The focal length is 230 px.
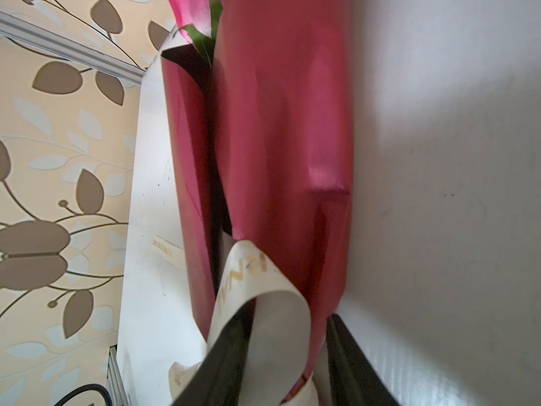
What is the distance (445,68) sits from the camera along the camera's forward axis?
0.09 m

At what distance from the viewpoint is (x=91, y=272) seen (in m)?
0.65

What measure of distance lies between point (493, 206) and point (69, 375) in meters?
0.92

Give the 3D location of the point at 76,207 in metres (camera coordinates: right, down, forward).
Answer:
(-0.504, 0.009, 0.626)

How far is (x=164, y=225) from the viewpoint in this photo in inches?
15.47

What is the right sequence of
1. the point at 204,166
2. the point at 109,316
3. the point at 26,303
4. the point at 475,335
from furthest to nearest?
the point at 109,316, the point at 26,303, the point at 204,166, the point at 475,335

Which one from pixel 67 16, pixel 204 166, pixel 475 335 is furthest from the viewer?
pixel 67 16

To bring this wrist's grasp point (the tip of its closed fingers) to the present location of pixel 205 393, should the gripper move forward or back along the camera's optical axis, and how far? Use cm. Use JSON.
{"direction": "back", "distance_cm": 3.6}

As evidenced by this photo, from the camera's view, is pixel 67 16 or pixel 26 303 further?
pixel 26 303

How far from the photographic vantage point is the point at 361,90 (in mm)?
120

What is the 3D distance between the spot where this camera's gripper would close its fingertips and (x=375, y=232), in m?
0.06

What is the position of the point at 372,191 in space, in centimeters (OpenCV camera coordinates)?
(5.4, -0.6, 11.6)

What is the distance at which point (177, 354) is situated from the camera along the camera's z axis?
312 mm

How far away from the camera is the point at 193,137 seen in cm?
13.0

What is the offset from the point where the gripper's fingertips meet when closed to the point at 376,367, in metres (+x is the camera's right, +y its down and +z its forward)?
(0.048, 0.028, 0.015)

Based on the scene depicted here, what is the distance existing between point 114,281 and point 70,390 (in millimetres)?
262

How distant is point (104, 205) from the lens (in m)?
0.66

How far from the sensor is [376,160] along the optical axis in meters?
0.11

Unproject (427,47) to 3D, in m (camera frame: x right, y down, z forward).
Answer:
(0.072, -0.066, 0.098)

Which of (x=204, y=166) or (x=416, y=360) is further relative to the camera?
(x=204, y=166)

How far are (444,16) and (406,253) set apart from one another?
0.329ft

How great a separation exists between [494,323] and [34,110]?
0.84 meters

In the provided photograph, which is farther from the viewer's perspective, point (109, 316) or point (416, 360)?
point (109, 316)

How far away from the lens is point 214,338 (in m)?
0.09

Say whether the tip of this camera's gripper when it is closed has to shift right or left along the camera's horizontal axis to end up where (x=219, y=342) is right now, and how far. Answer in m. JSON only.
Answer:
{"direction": "left", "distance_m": 0.021}

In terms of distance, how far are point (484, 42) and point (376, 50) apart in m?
0.05

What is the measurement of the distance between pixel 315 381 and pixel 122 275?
728mm
